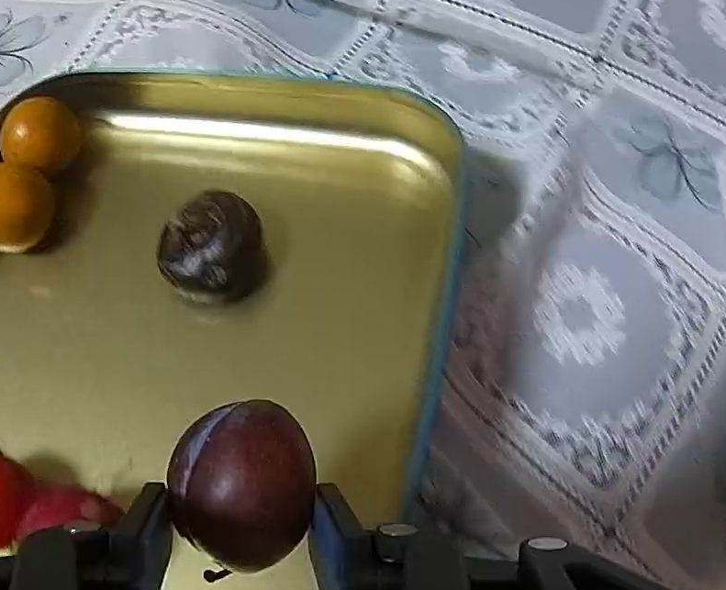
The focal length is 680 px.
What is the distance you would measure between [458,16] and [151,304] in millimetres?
247

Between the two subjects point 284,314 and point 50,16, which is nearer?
point 284,314

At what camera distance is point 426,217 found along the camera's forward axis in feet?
0.901

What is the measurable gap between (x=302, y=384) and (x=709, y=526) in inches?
7.22

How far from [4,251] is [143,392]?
99 millimetres

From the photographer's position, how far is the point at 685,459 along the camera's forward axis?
26.6 centimetres

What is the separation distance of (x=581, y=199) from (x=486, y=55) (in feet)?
0.374

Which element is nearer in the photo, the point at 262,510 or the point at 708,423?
the point at 262,510

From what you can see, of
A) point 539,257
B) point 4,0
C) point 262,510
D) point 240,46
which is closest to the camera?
point 262,510

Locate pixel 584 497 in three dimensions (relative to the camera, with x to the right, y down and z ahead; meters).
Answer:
(0.090, 0.078, 0.254)

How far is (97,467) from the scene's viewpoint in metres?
0.226

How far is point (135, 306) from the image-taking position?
0.846 feet

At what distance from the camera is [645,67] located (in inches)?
14.53

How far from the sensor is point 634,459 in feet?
0.864

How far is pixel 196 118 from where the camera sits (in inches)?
11.61

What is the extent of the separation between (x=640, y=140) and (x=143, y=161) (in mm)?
259

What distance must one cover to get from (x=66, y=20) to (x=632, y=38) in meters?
0.326

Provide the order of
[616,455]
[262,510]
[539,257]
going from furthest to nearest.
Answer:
1. [539,257]
2. [616,455]
3. [262,510]

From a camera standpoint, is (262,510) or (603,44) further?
(603,44)

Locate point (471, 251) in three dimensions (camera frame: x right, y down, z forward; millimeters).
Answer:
(45, -18, 283)

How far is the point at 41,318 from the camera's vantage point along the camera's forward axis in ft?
0.838

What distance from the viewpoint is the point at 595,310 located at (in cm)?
29.1

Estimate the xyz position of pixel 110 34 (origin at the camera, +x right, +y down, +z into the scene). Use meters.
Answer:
(-0.133, -0.145, 0.338)
